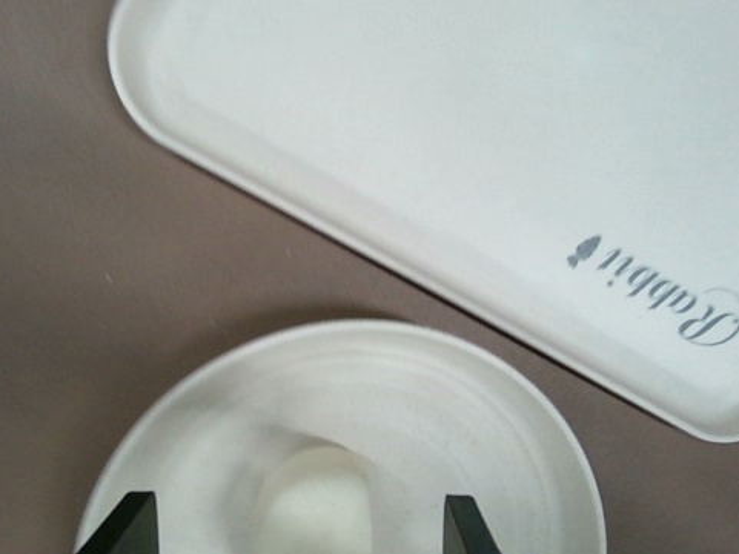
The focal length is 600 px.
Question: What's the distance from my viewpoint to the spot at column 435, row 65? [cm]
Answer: 22.7 cm

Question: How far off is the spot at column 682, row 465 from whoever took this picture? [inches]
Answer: 10.3 in

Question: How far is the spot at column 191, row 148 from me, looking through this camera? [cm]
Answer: 21.1 cm

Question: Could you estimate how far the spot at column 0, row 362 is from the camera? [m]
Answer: 0.205 m

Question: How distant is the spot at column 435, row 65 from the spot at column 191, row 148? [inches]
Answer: 3.7 in

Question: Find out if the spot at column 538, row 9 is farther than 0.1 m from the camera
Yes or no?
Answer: Yes

